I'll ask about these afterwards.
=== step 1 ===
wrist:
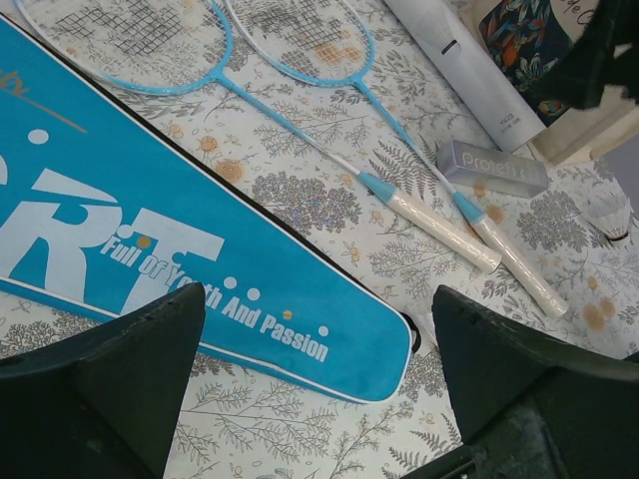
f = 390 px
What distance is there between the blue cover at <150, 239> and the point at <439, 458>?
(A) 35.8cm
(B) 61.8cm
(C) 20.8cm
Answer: A
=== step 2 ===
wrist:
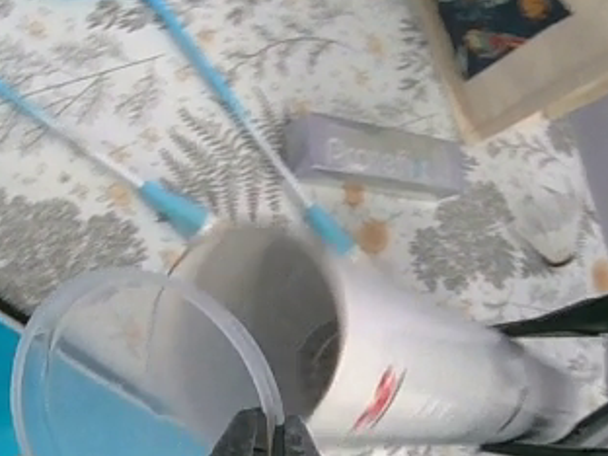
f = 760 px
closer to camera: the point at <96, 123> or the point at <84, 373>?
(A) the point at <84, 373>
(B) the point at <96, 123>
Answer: A
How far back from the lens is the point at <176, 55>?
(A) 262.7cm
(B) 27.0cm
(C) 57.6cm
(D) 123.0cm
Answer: C
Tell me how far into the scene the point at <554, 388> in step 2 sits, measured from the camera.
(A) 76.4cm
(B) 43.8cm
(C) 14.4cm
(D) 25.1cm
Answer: B
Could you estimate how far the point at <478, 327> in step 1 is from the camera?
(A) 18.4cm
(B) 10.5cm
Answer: B
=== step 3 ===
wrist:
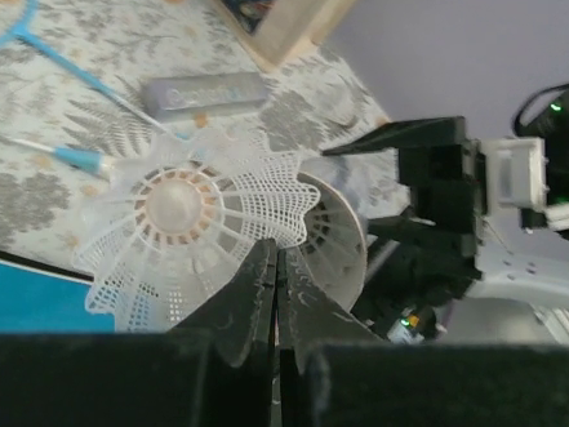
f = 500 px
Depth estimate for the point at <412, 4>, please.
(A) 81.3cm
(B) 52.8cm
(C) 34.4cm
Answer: A
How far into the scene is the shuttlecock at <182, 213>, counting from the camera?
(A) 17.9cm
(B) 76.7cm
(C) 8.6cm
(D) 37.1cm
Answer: A
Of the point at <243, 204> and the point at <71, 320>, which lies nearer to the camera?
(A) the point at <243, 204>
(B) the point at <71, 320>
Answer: A
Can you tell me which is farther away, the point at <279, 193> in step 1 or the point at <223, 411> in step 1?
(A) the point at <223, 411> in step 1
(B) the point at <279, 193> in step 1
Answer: B
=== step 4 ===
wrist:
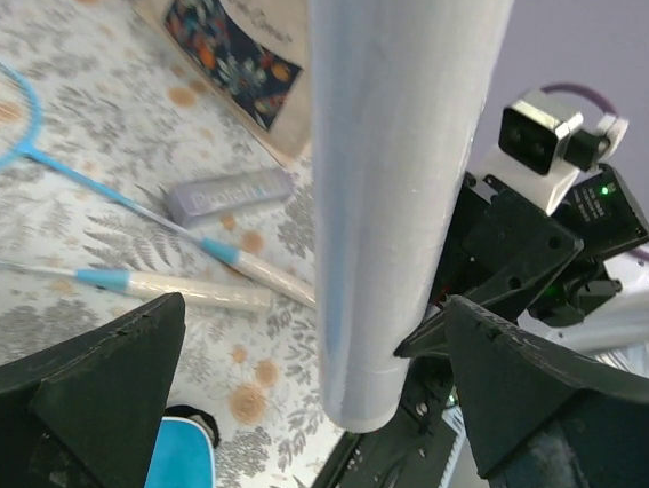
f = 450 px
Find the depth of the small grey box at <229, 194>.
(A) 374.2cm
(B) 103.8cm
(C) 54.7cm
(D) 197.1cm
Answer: C
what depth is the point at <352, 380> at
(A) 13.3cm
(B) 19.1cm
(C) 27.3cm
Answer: C
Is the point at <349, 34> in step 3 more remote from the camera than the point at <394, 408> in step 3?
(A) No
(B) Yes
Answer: B
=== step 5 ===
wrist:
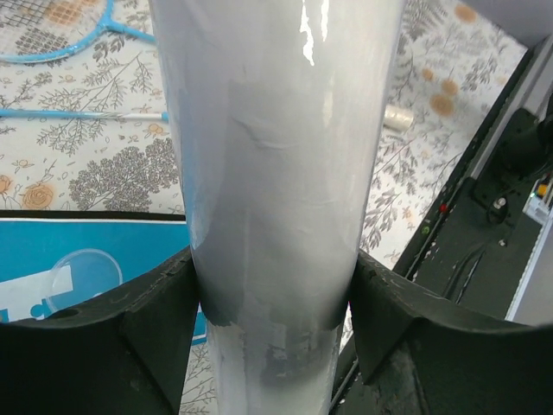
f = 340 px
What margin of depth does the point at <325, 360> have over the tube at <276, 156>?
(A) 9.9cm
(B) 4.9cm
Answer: B
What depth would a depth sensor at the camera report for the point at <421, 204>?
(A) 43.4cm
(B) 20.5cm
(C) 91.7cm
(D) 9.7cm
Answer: A
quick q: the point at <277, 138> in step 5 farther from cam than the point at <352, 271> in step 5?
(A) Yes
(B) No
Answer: B
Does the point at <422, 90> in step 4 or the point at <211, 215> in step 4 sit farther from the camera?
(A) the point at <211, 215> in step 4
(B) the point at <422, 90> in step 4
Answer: A
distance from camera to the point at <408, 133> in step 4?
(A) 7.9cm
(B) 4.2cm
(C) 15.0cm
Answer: C
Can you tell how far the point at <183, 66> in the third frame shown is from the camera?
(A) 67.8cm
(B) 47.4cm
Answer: A
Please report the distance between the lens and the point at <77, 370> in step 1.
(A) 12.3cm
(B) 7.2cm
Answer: B
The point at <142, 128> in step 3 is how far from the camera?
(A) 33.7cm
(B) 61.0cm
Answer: B
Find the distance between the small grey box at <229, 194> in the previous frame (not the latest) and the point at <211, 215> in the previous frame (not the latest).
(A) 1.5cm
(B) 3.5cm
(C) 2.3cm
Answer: B
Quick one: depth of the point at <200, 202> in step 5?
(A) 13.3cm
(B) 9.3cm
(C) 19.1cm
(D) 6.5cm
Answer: B
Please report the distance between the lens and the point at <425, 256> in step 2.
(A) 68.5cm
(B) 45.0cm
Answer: A
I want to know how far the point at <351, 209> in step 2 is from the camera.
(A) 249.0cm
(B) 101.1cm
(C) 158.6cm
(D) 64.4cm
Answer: D
